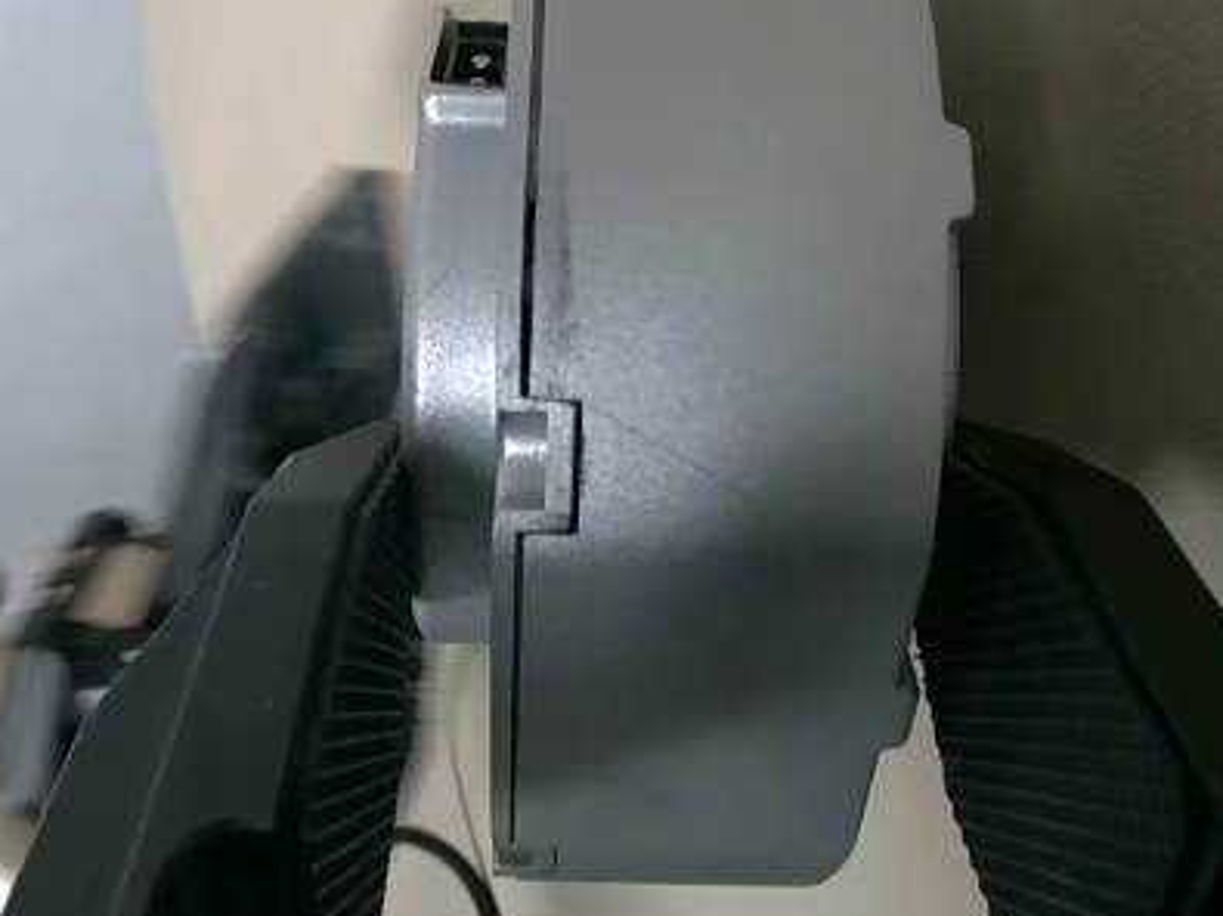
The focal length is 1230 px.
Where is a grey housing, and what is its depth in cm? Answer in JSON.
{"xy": [688, 208], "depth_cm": 7.8}
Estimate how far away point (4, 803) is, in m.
0.18
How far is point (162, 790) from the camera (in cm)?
6.2
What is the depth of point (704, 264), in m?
0.08
